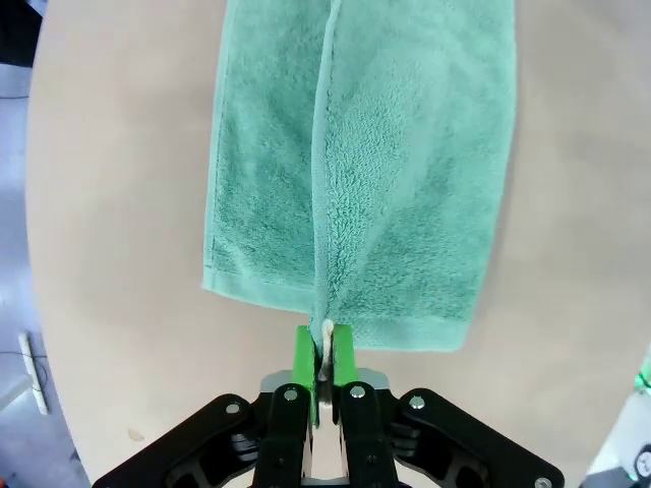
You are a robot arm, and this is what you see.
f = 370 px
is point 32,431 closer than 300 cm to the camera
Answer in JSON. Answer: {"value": true}
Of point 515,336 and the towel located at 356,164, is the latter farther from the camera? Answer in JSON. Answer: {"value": false}
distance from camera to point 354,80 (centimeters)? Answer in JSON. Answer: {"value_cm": 20.2}
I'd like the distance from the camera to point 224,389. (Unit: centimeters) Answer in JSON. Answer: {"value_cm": 28.0}
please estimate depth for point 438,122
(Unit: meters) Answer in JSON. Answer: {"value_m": 0.203}
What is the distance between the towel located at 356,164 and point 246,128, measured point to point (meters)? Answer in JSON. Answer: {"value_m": 0.078}
